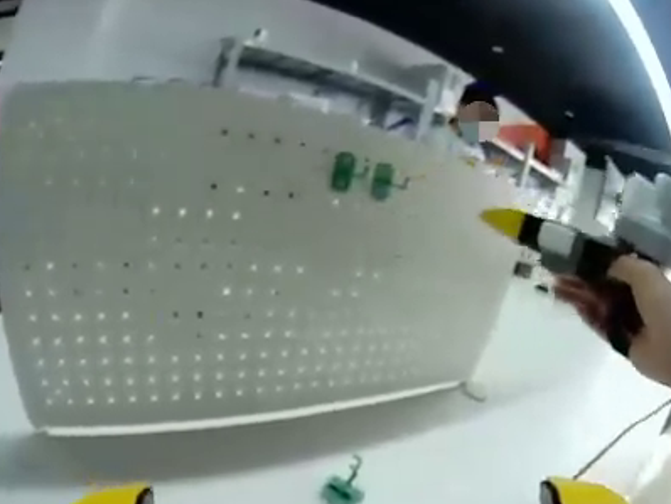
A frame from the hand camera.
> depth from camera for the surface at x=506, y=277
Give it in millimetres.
roughly 581 mm
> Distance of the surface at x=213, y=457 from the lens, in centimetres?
roughly 33.7 cm
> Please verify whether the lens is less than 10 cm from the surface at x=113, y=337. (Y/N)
N
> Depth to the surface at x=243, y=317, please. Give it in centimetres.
roughly 36.9 cm
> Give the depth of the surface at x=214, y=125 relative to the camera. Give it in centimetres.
roughly 29.9 cm
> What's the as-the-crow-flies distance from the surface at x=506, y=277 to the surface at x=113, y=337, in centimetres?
roughly 59.4 cm
